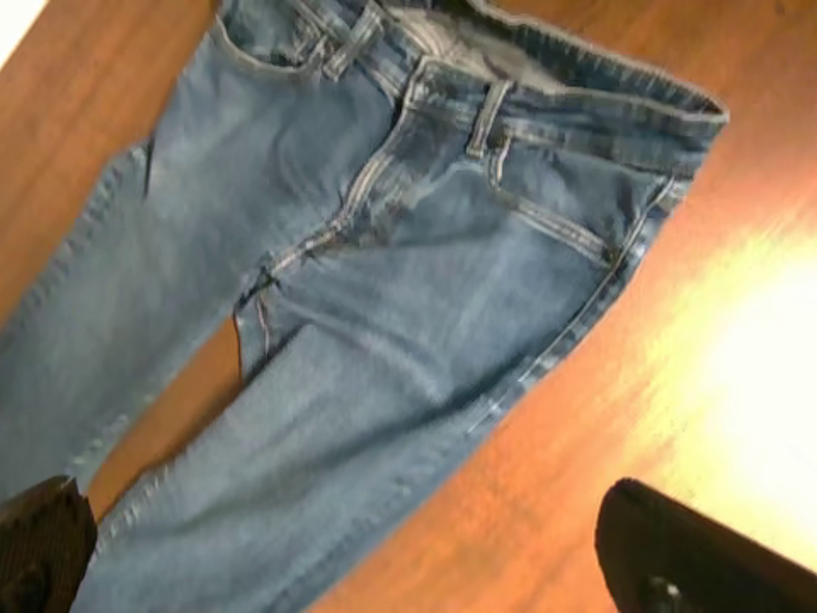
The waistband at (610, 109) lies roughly 369 mm from the fingertips.
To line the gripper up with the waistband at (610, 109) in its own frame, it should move 178 mm right and 37 mm up.
